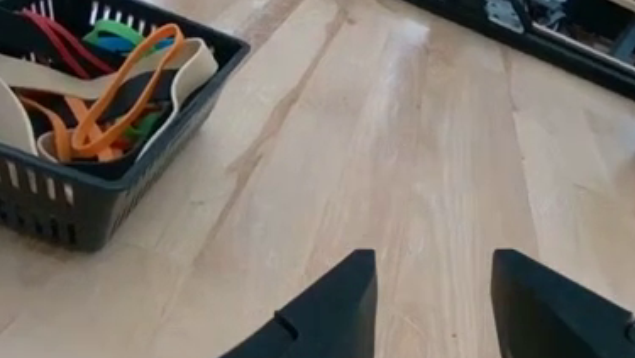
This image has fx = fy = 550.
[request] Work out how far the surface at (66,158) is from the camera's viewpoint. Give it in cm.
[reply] About 26.5 cm
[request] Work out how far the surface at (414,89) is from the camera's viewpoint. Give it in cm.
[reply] About 49.5 cm
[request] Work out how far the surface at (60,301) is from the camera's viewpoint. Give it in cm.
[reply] About 22.7 cm
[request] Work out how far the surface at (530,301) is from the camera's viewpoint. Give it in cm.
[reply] About 8.2 cm
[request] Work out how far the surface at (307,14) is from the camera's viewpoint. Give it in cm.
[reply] About 55.4 cm
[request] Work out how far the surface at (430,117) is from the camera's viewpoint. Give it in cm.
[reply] About 45.8 cm
